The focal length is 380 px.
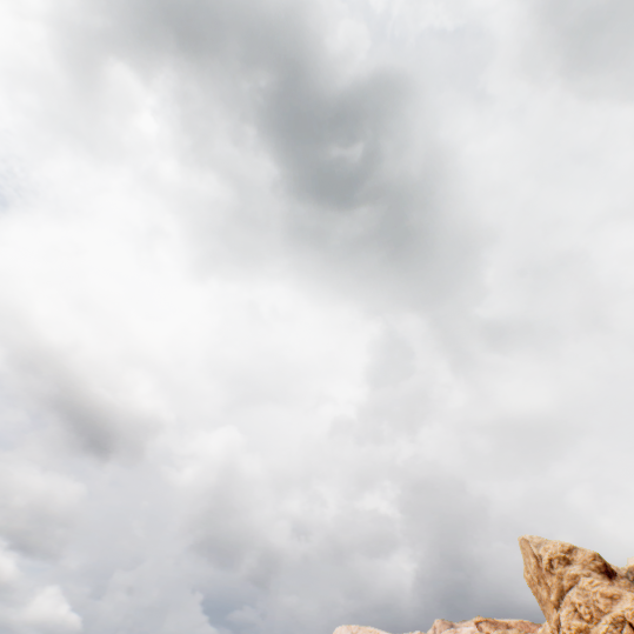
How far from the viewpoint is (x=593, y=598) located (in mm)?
45612

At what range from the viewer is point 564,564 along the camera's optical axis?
53360mm

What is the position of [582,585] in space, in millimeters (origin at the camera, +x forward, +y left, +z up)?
(47640, -37546, -37888)

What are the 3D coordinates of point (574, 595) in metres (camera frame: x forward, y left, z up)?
(47.48, -36.29, -39.25)

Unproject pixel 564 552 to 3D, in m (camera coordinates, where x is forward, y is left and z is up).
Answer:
(54.54, -39.58, -37.74)

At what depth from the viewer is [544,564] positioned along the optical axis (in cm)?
5469

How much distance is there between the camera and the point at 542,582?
57.6m

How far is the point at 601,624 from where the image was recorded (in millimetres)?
42527

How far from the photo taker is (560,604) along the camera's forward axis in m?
50.4

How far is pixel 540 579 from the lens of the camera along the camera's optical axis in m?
58.1

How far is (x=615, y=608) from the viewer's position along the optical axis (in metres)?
43.3

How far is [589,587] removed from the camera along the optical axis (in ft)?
154
